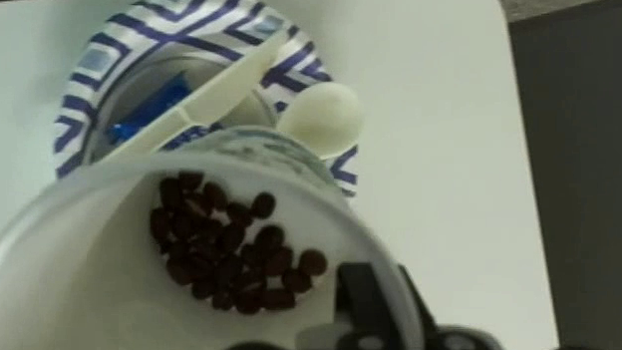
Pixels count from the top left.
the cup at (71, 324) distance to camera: 0.18 m.
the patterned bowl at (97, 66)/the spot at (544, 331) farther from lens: The spot at (544, 331).
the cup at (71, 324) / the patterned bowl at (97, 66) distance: 0.16 m.
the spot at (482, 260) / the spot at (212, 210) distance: 0.28 m.
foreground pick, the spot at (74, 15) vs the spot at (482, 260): The spot at (74, 15).
